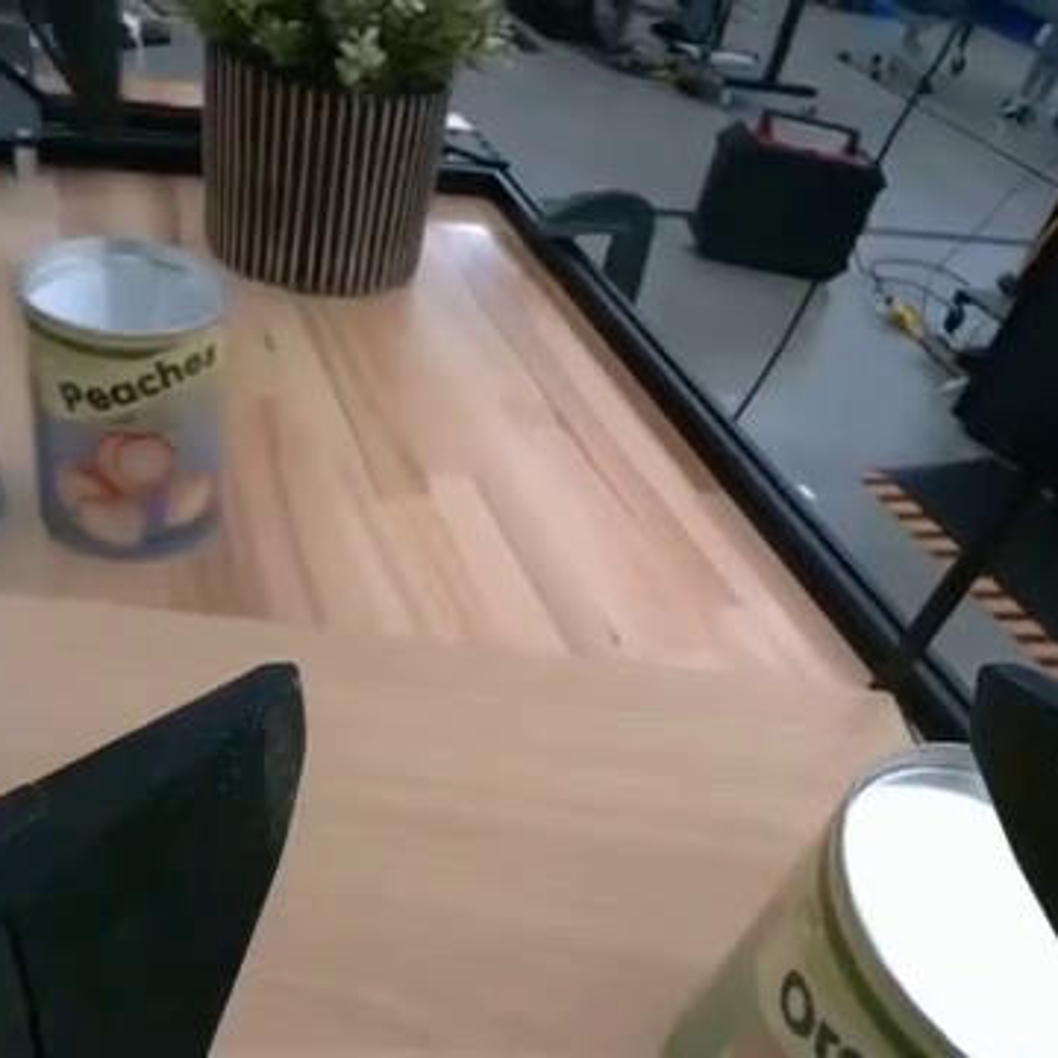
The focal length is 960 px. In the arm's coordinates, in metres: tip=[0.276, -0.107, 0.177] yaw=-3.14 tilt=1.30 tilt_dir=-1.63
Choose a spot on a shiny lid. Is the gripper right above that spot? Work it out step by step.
Shiny lid: pixel (953, 941)
Spot straight below the gripper: below the image
Error right in the image ~ 0.060 m
Error up in the image ~ 0.002 m
Image right, in the arm's axes = (cos(yaw), sin(yaw)) = (cos(-3.14), sin(-3.14)) = (-1.000, -0.002)
Image up, in the arm's axes = (-sin(yaw), cos(yaw)) = (0.002, -1.000)
Move = error right * image right + error up * image up = 0.060 * (-1.000, -0.002) + 0.002 * (0.002, -1.000) = (-0.060, -0.002) m
New position = tip + move = (0.276, -0.107) + (-0.060, -0.002) = (0.216, -0.109) m
Length of the move = sqrt((-0.060)**2 + (-0.002)**2) = 0.060 m
Lined up (within 0.02 m)? 0.060 >= 0.02, so no
